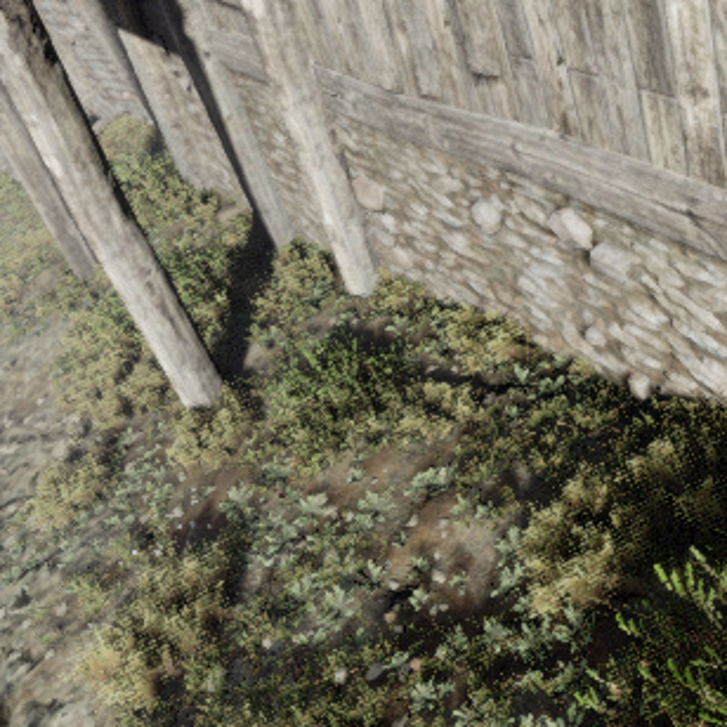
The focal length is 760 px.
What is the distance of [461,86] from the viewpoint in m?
4.75

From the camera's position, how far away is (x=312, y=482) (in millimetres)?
6290

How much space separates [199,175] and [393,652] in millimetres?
8481

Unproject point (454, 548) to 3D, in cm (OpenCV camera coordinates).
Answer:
(61, 116, 508)

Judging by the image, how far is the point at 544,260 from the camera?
530cm

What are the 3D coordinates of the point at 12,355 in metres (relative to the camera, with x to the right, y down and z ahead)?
(-4.75, -0.21, 11.16)

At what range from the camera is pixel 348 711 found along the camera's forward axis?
451cm

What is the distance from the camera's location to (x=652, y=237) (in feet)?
13.6

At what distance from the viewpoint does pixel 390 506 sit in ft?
18.4

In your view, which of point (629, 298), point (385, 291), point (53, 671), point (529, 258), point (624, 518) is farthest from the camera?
point (385, 291)

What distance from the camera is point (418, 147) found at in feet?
18.8

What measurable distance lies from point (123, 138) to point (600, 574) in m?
13.3

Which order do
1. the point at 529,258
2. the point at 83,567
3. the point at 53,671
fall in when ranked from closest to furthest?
the point at 529,258
the point at 53,671
the point at 83,567

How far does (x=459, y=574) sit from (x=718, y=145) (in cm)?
291

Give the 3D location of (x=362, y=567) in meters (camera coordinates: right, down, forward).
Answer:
(0.03, 1.33, 5.40)

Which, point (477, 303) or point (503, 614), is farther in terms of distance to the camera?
point (477, 303)

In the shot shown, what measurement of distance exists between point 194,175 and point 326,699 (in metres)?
8.62

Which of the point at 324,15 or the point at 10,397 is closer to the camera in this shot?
the point at 324,15

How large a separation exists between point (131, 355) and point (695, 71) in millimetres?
7846

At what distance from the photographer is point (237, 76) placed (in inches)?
317

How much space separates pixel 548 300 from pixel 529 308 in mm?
324

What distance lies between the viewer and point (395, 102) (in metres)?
5.54
